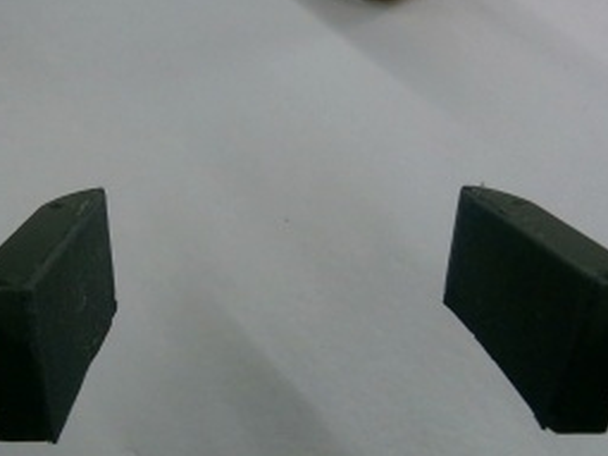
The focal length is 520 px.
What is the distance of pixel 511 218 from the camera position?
9.2 cm

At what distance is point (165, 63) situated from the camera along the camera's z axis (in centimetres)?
20.5

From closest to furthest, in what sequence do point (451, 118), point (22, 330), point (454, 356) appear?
point (22, 330) → point (454, 356) → point (451, 118)

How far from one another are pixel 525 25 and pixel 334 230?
190 millimetres

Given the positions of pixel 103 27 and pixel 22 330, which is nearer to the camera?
pixel 22 330

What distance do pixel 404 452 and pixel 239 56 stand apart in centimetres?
16.3

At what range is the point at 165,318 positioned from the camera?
14.7cm

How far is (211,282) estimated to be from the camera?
0.16 m

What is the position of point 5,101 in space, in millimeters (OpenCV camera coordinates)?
(-106, -45, 174)

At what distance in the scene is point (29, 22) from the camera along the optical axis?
0.20 metres

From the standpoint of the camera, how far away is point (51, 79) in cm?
18.5

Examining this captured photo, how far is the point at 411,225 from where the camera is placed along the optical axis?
0.19 m

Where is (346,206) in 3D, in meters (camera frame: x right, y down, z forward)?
(0.015, -0.008, 0.189)

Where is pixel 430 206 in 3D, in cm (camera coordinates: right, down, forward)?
(4.6, -0.8, 20.0)

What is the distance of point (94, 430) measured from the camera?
0.12 meters

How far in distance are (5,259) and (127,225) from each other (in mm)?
89

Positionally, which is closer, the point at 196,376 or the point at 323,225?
the point at 196,376

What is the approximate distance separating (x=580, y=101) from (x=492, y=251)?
0.21 m

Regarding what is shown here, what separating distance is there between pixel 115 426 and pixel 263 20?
18.5cm

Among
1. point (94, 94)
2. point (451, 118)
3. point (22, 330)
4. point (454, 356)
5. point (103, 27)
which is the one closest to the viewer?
point (22, 330)

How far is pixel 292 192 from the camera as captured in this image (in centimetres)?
18.6

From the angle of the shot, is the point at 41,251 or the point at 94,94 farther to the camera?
the point at 94,94

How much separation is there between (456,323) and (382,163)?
67 mm
